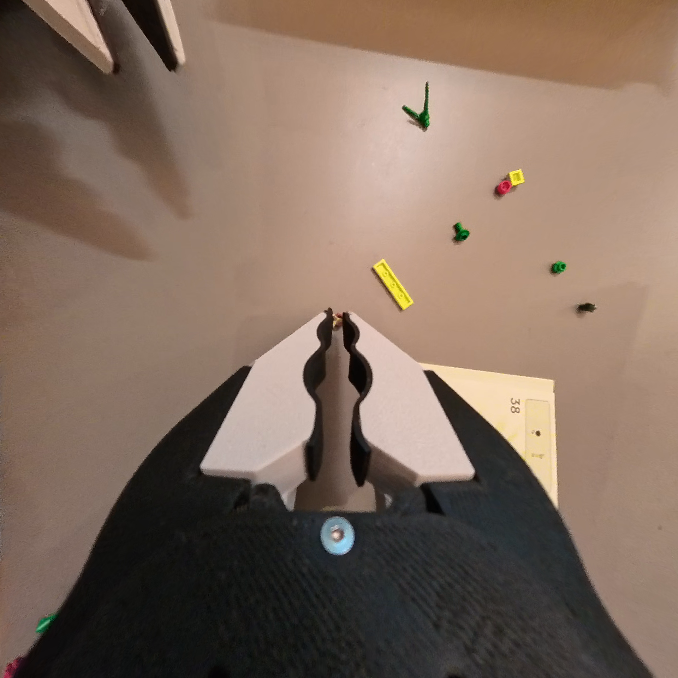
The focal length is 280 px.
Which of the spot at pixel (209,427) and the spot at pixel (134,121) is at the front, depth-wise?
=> The spot at pixel (209,427)
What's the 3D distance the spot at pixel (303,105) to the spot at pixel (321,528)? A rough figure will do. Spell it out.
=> Twenty centimetres
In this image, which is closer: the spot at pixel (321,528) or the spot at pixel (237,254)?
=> The spot at pixel (321,528)
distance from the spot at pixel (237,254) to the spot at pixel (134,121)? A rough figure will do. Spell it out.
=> Nine centimetres
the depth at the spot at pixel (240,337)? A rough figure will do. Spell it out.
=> Sixteen centimetres
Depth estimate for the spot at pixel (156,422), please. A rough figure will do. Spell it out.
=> Sixteen centimetres
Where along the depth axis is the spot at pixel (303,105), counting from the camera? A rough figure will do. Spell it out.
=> Sixteen centimetres
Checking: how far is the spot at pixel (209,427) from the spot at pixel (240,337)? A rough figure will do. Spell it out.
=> Ten centimetres
